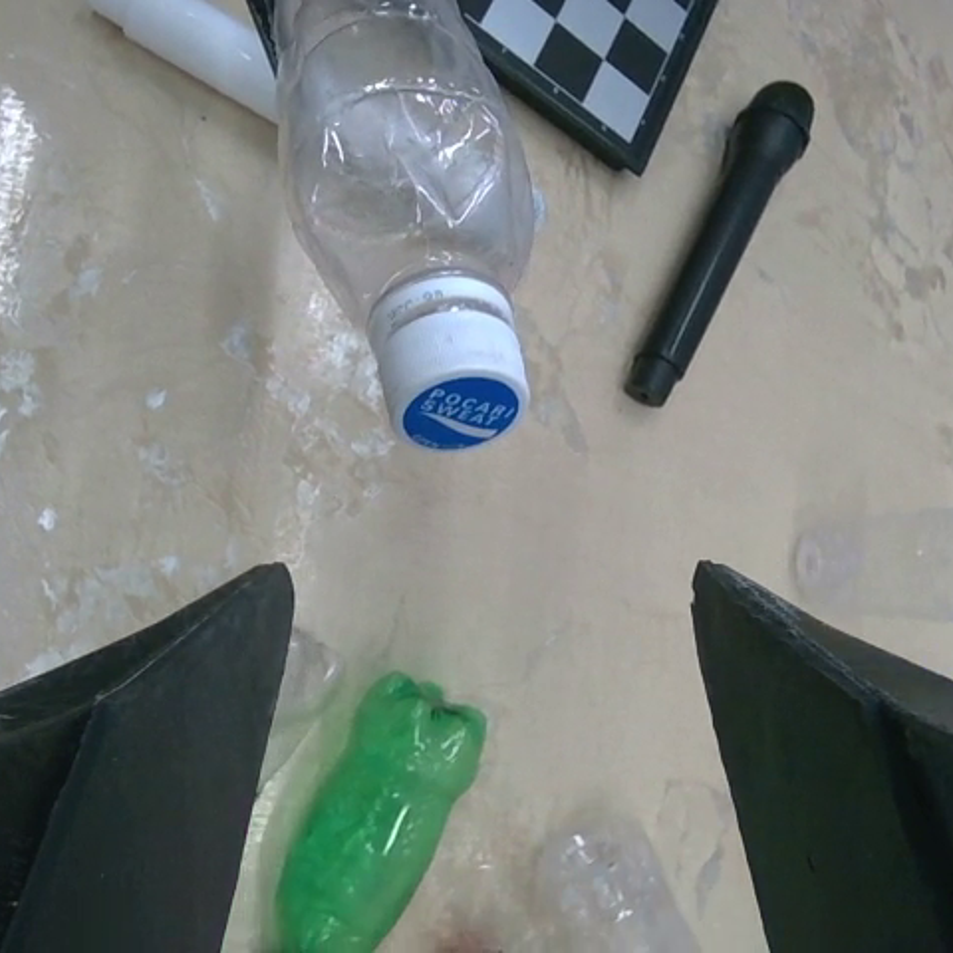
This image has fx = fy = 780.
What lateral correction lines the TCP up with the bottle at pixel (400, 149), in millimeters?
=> Compared with the fingertips, the bottle at pixel (400, 149) sits off to the side by 20 millimeters left.
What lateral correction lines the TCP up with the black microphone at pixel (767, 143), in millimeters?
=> Compared with the fingertips, the black microphone at pixel (767, 143) sits off to the side by 167 millimeters right.
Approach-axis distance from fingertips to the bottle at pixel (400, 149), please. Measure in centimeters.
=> The approach-axis offset between the TCP and the bottle at pixel (400, 149) is 8 centimeters.
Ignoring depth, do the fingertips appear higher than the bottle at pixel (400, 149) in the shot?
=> No.
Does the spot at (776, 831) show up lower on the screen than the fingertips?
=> Yes.
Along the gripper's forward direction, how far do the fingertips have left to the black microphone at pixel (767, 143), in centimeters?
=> Ignoring sideways offset, the black microphone at pixel (767, 143) is ahead of the fingertips along the gripper's axis by 39 centimeters.
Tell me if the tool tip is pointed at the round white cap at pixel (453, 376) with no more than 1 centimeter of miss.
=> No
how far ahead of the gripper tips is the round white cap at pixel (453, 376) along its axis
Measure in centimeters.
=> The fingertips would draw level with the round white cap at pixel (453, 376) after a forward move of 3 centimeters.
